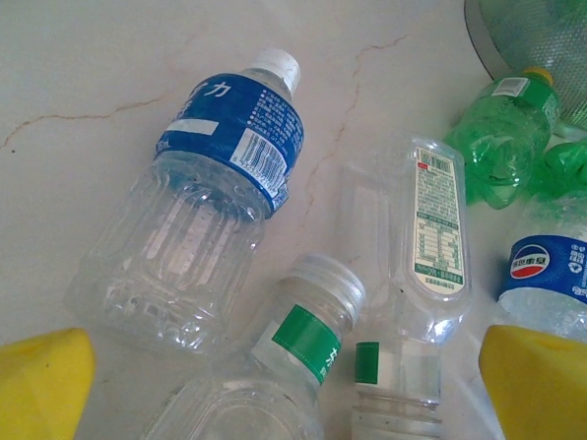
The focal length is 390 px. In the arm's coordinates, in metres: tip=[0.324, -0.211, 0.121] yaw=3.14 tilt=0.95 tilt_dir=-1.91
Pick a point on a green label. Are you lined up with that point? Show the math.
Green label: pixel (303, 336)
Where the gripper would land if it went straight down: (226, 357)
Offset right in the image ≈ 0.033 m
Offset up in the image ≈ 0.009 m
Image right, in the arm's axes = (cos(yaw), sin(yaw)) = (cos(3.14), sin(3.14)) = (-1.000, 0.002)
Image up, in the arm's axes = (-sin(yaw), cos(yaw)) = (-0.002, -1.000)
Move = offset right * image right + offset up * image up = 0.033 * (-1.000, 0.002) + 0.009 * (-0.002, -1.000) = (-0.033, -0.009) m
Goal = tip + move = (0.324, -0.211) + (-0.033, -0.009) = (0.291, -0.220) m
Length of the move = sqrt((-0.033)^2 + (-0.009)^2) = 0.034 m
Lined up (within 0.02 m)? 0.034 >= 0.02, so no
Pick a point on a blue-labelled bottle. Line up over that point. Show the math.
Blue-labelled bottle: pixel (249, 140)
Where the gripper would land if it went straight down: (226, 357)
Offset right in the image ≈ 0.003 m
Offset up in the image ≈ 0.085 m
Image right, in the arm's axes = (cos(yaw), sin(yaw)) = (cos(3.14), sin(3.14)) = (-1.000, 0.002)
Image up, in the arm's axes = (-sin(yaw), cos(yaw)) = (-0.002, -1.000)
Move = offset right * image right + offset up * image up = 0.003 * (-1.000, 0.002) + 0.085 * (-0.002, -1.000) = (-0.003, -0.085) m
Goal = tip + move = (0.324, -0.211) + (-0.003, -0.085) = (0.321, -0.296) m
Length of the move = sqrt((-0.003)^2 + (-0.085)^2) = 0.085 m
Lined up to begin with (within 0.02 m)? 0.085 >= 0.02, so no
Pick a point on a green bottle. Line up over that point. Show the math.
Green bottle: pixel (500, 137)
Where the gripper would land if it went straight down: (226, 357)
Offset right in the image ≈ 0.173 m
Offset up in the image ≈ 0.133 m
Image right, in the arm's axes = (cos(yaw), sin(yaw)) = (cos(3.14), sin(3.14)) = (-1.000, 0.002)
Image up, in the arm's axes = (-sin(yaw), cos(yaw)) = (-0.002, -1.000)
Move = offset right * image right + offset up * image up = 0.173 * (-1.000, 0.002) + 0.133 * (-0.002, -1.000) = (-0.173, -0.133) m
Goal = tip + move = (0.324, -0.211) + (-0.173, -0.133) = (0.151, -0.344) m
Length of the move = sqrt((-0.173)^2 + (-0.133)^2) = 0.218 m
Lined up to begin with (within 0.02 m)? 0.218 >= 0.02, so no
